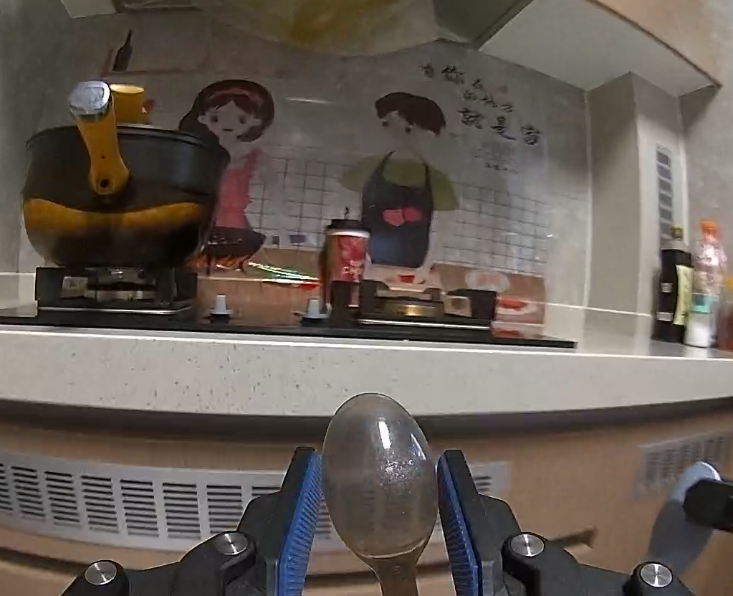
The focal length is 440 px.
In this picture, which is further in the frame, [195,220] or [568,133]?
[568,133]

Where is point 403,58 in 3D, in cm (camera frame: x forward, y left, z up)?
(92.9, -8.2, 56.7)

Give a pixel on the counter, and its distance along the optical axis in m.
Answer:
(304, 371), 0.309 m

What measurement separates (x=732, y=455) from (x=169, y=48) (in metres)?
1.344

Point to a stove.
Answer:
(268,321)

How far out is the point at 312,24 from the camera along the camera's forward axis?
742mm

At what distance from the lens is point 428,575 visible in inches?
14.87

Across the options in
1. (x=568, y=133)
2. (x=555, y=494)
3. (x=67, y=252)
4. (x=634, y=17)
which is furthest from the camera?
(x=568, y=133)

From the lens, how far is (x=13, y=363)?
0.826 ft

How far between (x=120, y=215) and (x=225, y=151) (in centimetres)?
17.3

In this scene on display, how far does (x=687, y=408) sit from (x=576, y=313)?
62.1 centimetres

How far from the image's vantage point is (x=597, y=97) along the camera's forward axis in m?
1.012

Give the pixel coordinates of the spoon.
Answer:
(379,490)

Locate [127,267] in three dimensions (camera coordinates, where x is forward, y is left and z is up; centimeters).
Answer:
(49.6, 29.8, 4.4)

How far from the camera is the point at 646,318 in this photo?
0.885 metres

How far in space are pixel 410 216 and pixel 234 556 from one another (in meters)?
0.909

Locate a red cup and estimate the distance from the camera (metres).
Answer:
[348,257], 0.834 metres

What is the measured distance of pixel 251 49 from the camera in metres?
0.849

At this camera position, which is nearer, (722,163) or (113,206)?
(113,206)

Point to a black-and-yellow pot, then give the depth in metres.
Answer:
(117,196), 0.431 metres

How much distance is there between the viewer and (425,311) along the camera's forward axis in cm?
63.8

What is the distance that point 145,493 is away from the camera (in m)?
0.302
